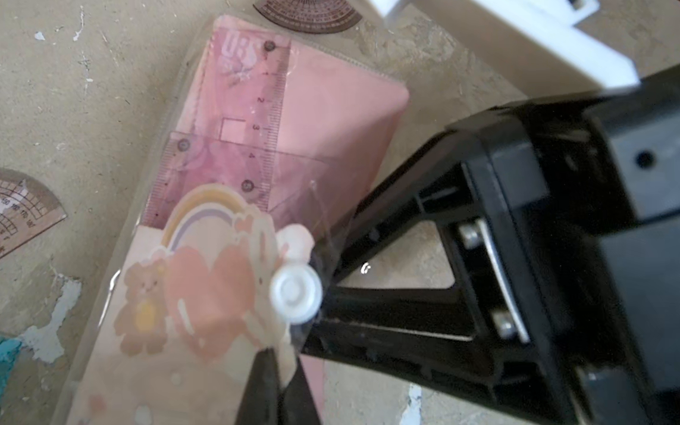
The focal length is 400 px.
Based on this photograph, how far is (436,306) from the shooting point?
134mm

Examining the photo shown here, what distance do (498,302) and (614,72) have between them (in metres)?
0.056

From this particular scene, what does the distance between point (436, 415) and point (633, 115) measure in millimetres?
158

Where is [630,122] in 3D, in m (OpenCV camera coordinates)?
(0.050, -0.016, 0.077)

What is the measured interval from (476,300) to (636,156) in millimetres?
48

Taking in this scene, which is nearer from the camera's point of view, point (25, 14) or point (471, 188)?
point (471, 188)

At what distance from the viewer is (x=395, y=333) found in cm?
12.7

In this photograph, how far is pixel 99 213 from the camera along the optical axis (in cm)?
18.8

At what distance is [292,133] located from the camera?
0.121m

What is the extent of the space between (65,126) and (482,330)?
21.8 cm

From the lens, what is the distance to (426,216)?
0.110 metres

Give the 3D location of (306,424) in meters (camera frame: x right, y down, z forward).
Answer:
(-0.007, 0.035, 0.077)

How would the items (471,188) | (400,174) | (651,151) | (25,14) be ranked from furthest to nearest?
(25,14) > (400,174) > (471,188) > (651,151)

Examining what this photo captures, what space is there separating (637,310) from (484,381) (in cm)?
3.9

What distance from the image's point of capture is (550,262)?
10.2 cm

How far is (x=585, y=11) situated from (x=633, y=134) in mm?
55

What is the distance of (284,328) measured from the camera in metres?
0.087

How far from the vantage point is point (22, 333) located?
0.162 metres

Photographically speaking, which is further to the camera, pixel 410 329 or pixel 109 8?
pixel 109 8

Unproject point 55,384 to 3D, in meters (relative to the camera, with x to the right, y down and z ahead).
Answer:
(-0.119, 0.066, 0.160)

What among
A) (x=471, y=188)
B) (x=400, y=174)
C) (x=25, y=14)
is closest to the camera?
(x=471, y=188)

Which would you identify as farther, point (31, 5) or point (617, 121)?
point (31, 5)

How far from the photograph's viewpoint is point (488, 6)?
9.9 centimetres
